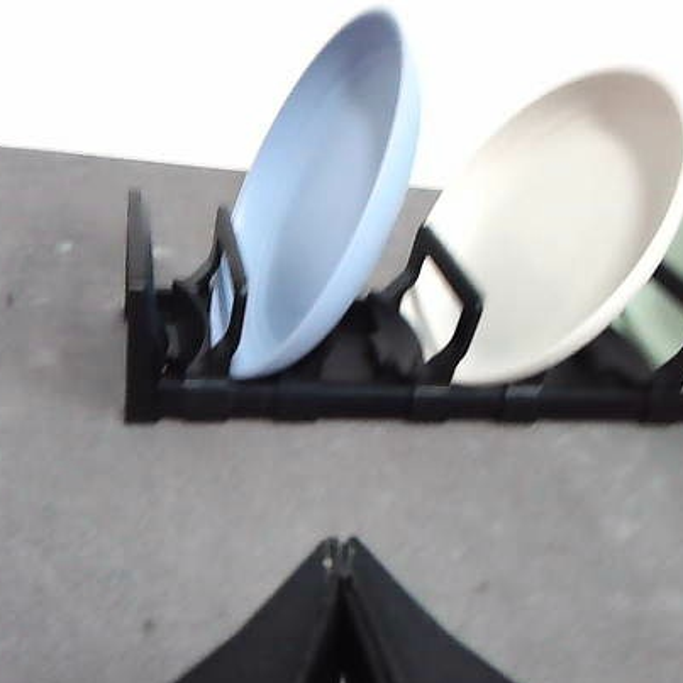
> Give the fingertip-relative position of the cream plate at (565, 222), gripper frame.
135 millimeters to the right / 13 millimeters up / 370 millimeters forward
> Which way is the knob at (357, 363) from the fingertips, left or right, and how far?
There isn't a knob in this view.
